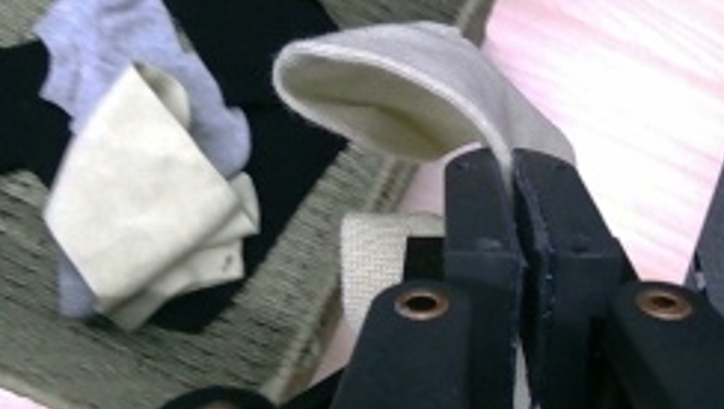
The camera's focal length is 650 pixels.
<question>is the camera less than 10 inches away from the spot at pixel column 10, row 19
Answer yes or no.</question>
<answer>no</answer>
<question>Give the depth of the spot at pixel column 663, row 63 relative to the camera.</question>
<answer>roughly 14.5 inches</answer>
<question>Need depth of the spot at pixel column 137, row 131 from the camera.</question>
<answer>roughly 13.0 inches</answer>
